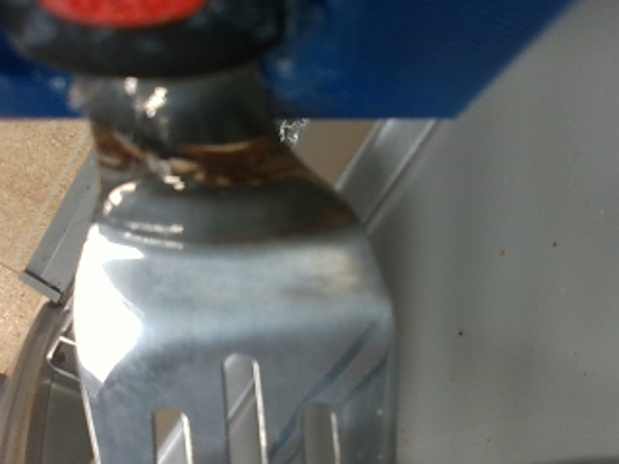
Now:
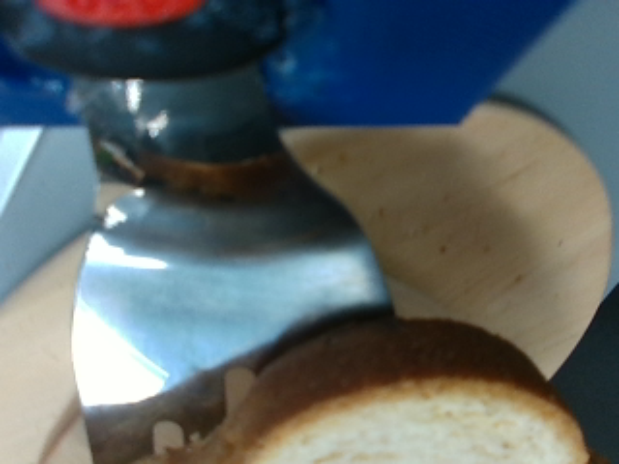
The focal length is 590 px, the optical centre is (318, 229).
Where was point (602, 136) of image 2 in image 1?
out of view
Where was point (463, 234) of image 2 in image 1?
out of view
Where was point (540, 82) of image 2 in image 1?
out of view
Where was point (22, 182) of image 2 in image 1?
out of view
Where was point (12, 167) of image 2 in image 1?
out of view
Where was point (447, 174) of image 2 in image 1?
out of view
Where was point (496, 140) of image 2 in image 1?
out of view
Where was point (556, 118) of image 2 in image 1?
out of view
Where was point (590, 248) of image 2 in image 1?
out of view
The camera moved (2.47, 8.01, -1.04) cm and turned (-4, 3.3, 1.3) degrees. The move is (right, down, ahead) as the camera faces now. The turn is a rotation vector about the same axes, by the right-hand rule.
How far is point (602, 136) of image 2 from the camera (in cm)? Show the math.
Match in image 1: out of view, so can't triangulate
Depth ~ 17.1 cm
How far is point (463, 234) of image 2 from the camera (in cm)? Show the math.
Match in image 1: out of view, so can't triangulate
Depth ~ 15.6 cm
